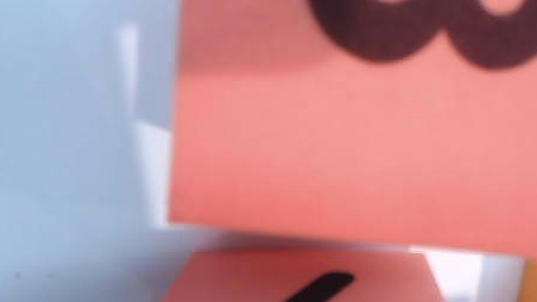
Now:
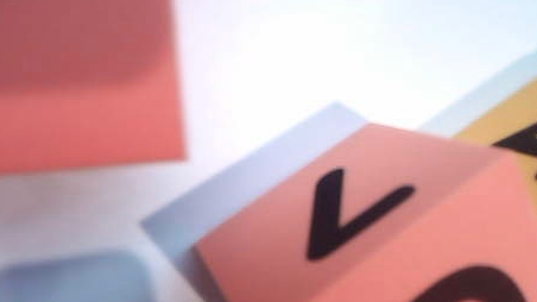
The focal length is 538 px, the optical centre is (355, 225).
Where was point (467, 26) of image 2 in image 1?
out of view
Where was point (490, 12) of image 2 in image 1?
out of view
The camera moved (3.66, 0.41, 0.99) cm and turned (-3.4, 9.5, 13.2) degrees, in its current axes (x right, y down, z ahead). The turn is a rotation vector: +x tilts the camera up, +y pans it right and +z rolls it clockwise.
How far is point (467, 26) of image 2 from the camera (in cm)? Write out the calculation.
In image 1: out of view, so can't triangulate
Depth ~ 13.4 cm
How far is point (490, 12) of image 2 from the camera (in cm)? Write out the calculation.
In image 1: out of view, so can't triangulate
Depth ~ 13.5 cm
